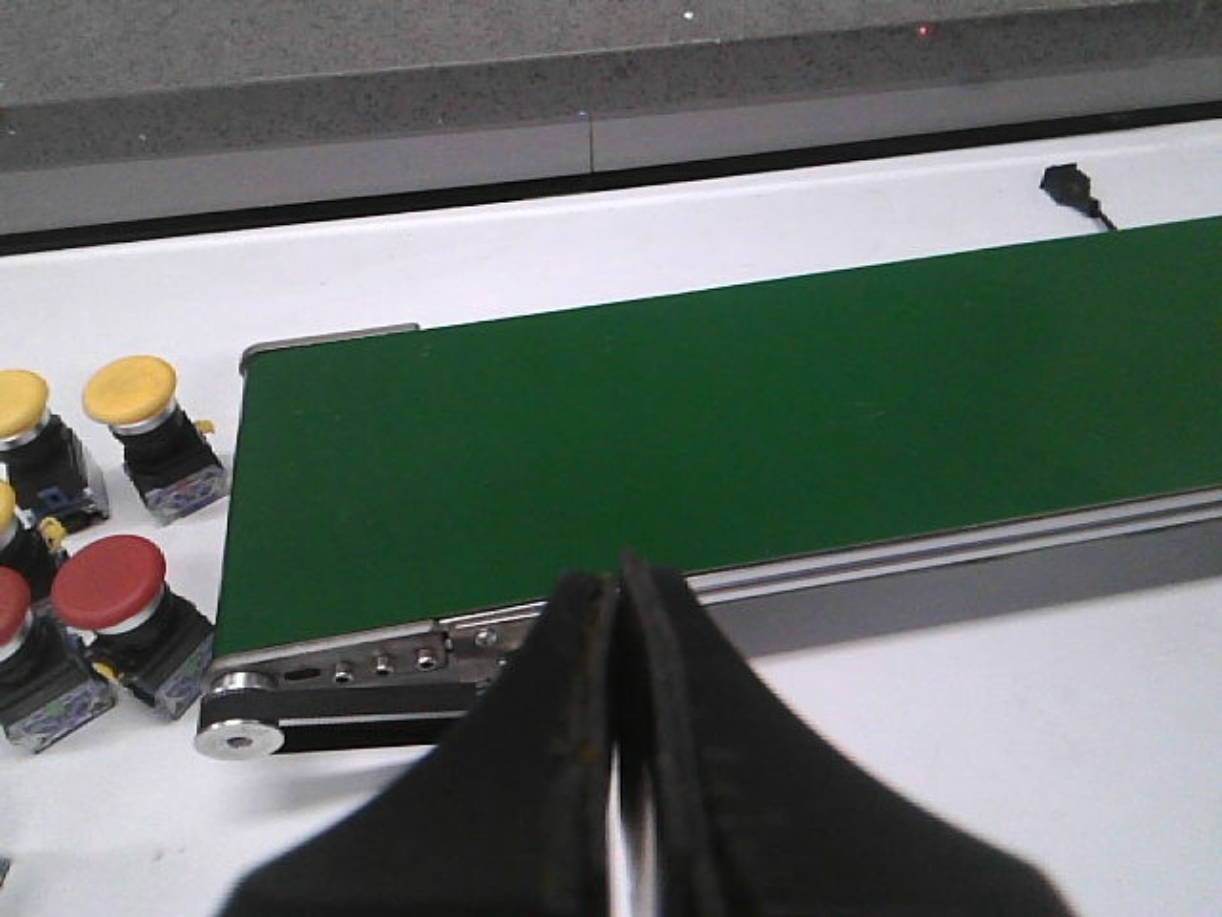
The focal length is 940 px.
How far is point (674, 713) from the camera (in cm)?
7.9
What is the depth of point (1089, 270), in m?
0.447
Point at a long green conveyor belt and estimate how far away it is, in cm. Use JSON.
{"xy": [764, 421], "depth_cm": 38.9}
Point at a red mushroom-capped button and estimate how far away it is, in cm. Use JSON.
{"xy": [109, 583], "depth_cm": 33.6}
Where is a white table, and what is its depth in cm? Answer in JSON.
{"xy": [991, 765], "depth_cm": 36.5}
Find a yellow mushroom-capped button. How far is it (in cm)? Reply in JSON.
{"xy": [132, 390], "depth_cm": 40.0}
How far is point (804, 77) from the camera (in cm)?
57.8
